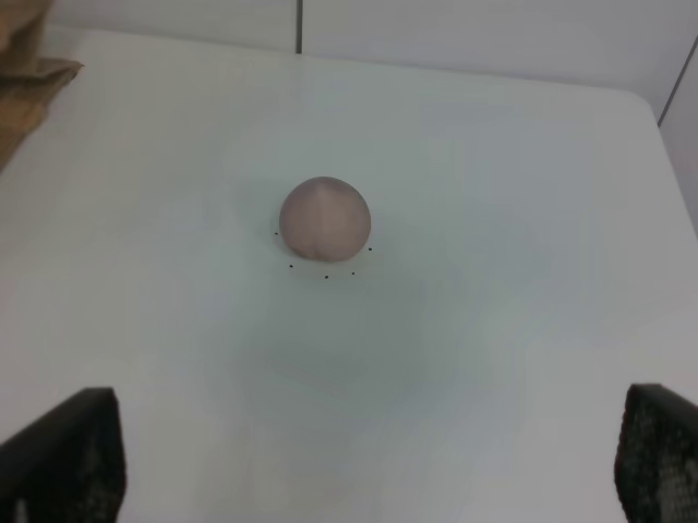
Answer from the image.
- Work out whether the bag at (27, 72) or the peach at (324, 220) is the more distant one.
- It would be the bag.
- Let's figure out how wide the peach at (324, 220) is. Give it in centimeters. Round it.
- It's about 7 cm across.
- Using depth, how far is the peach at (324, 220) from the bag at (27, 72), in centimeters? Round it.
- Somewhere around 32 cm.
